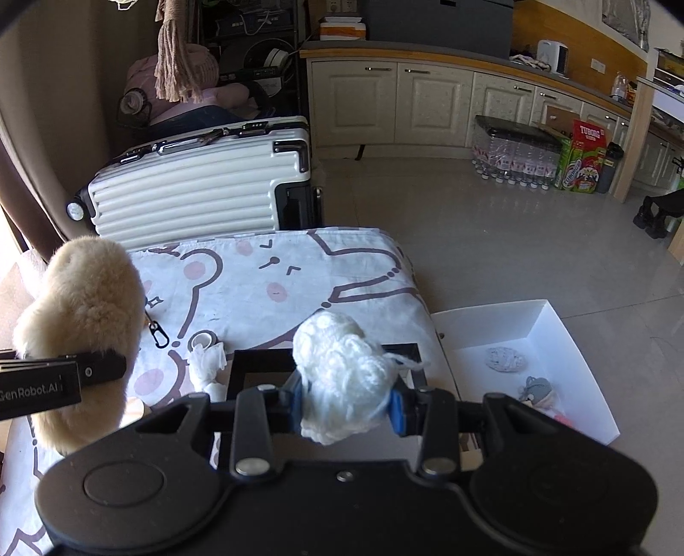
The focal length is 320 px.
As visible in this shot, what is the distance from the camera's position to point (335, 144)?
1.277 metres

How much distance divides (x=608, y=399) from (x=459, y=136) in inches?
48.88

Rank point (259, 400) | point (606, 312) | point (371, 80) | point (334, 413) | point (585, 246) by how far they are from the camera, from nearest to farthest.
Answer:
1. point (259, 400)
2. point (334, 413)
3. point (606, 312)
4. point (585, 246)
5. point (371, 80)

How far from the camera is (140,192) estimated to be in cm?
48.6

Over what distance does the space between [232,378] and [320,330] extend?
21.4cm

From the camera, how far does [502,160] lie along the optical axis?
3.670 ft

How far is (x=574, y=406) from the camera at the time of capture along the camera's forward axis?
44.4 centimetres

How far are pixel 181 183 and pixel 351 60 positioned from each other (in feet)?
3.113

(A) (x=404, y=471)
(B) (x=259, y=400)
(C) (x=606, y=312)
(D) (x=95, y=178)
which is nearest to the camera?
(A) (x=404, y=471)

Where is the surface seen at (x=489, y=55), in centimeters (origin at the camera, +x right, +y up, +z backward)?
(62.7, 107.1, -100.7)

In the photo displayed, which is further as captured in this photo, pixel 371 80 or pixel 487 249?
pixel 371 80

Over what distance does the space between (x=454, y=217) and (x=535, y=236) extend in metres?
0.292

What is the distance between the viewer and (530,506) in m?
0.040

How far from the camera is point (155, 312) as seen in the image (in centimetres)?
45.4

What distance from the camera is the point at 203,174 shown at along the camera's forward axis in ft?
1.619

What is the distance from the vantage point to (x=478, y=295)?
721mm

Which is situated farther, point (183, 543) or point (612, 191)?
point (612, 191)

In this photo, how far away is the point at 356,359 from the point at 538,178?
1450mm

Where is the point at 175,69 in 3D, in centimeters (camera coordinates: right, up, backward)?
(-25.2, 33.1, -32.3)

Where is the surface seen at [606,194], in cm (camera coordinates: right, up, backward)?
(141.7, 56.1, -125.2)

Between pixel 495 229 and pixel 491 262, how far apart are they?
0.189 meters

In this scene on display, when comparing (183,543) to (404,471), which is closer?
(183,543)

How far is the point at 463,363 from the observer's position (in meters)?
0.568
